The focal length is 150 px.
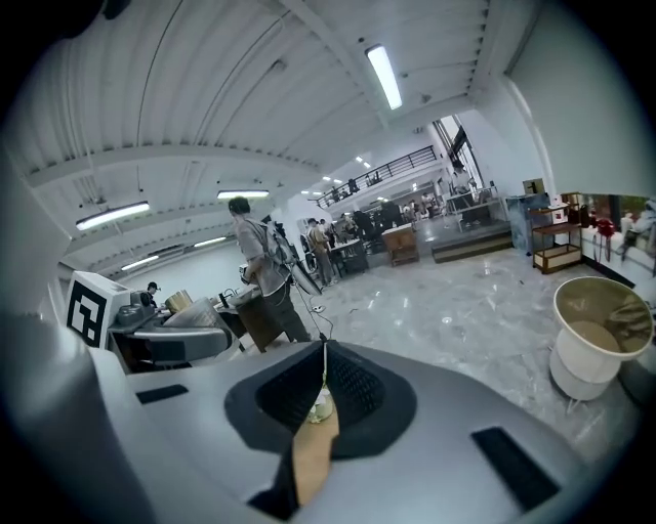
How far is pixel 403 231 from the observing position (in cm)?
272.1

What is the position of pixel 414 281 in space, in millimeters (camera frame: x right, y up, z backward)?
(1287, -235, -2098)

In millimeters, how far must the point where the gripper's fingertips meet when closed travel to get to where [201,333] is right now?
105

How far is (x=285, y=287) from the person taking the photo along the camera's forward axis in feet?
4.302

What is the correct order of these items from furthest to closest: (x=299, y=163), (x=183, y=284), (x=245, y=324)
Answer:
1. (x=183, y=284)
2. (x=299, y=163)
3. (x=245, y=324)

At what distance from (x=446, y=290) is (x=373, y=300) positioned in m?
0.947

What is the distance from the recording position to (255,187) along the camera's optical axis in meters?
3.170

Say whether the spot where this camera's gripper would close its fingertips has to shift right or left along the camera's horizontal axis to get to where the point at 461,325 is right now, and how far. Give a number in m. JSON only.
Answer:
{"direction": "right", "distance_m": 1.122}

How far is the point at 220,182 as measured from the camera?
236.2cm

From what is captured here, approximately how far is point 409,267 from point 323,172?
9.677 ft

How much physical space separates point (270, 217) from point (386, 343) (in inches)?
182.81

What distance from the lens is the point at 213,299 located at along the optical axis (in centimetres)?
426.2

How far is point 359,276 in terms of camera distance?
3.351 meters

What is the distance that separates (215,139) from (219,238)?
11.791ft

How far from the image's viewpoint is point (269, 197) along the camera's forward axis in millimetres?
3913

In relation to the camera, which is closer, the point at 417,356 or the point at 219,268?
the point at 417,356

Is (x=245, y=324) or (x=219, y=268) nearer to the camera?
(x=245, y=324)

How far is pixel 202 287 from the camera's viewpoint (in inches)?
160.28

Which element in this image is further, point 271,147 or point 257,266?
point 271,147

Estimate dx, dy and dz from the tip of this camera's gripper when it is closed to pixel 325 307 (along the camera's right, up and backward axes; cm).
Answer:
(-1.9, -62.2, -235.5)

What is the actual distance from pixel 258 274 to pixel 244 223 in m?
0.433

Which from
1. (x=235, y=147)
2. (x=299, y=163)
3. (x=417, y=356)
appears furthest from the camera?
(x=299, y=163)

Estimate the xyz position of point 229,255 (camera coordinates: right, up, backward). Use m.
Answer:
(-3.239, 0.354, -4.632)

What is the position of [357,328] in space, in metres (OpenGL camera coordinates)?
(0.333, -0.688, -1.632)

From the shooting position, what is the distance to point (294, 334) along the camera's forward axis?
1371mm

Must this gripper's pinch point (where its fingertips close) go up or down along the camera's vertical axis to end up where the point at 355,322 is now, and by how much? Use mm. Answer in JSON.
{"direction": "down", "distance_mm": 616}

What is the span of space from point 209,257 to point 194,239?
75.1 centimetres
